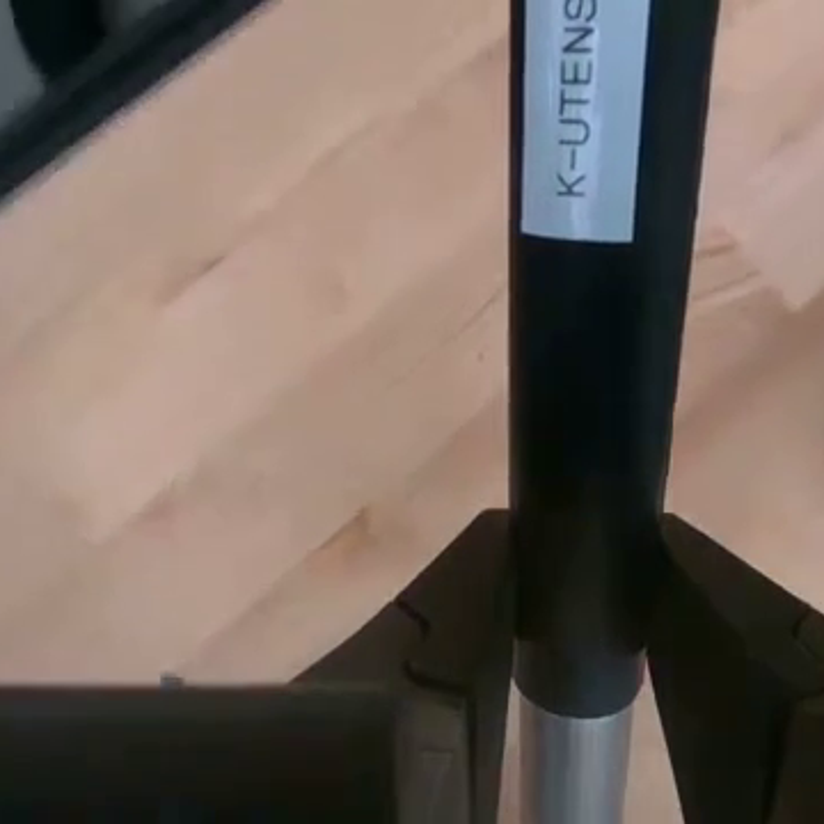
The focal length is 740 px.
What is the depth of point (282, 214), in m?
0.243
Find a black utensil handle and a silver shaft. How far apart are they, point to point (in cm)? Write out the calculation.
Black utensil handle: at (605, 56), depth ~ 6.9 cm
Silver shaft: at (575, 747), depth ~ 10.4 cm
Gap across the image ~ 8.0 cm
Depth gap = 10.4 - 6.9 = 3.5 cm
Distance = sqrt(gap across the image**2 + depth gap**2) = sqrt(8.0**2 + 3.5**2) = 8.7 cm
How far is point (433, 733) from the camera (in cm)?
4.9
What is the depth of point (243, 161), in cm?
24.2
